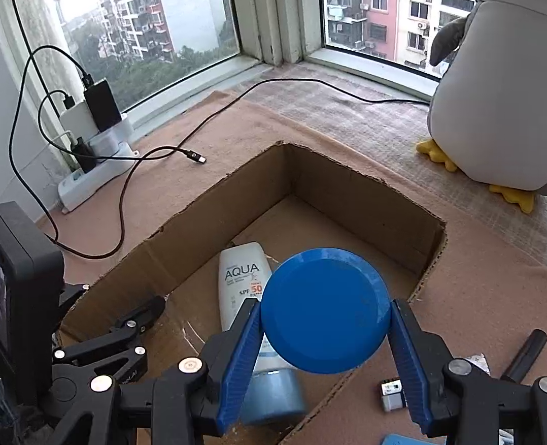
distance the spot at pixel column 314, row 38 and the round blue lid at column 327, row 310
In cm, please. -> 55.5 centimeters
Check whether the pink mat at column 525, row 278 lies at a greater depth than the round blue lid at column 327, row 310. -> yes
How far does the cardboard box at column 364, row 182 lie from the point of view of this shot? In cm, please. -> 22.9 centimeters
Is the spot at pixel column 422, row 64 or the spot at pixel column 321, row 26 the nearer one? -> the spot at pixel column 422, row 64
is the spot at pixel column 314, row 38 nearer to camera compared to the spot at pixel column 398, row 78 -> no
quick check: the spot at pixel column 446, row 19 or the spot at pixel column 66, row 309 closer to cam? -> the spot at pixel column 66, row 309
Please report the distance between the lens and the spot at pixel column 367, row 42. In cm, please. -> 45.8 centimeters
